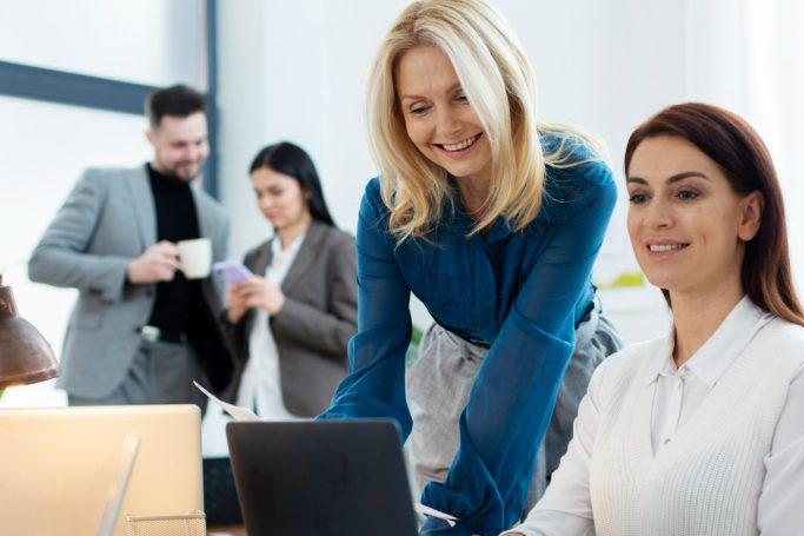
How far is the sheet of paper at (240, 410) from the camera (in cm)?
139.8
